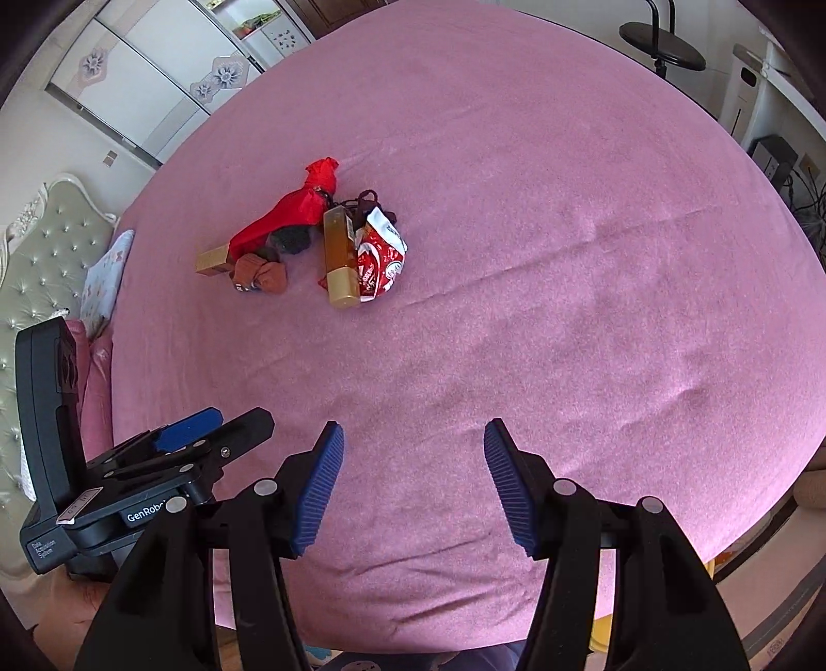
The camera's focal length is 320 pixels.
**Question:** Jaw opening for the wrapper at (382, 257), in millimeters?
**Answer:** 55

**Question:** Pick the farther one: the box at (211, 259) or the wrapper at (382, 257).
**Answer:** box

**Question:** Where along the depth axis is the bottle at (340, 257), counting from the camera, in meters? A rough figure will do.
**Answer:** 0.32

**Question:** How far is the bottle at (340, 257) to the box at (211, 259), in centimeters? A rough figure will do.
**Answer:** 32

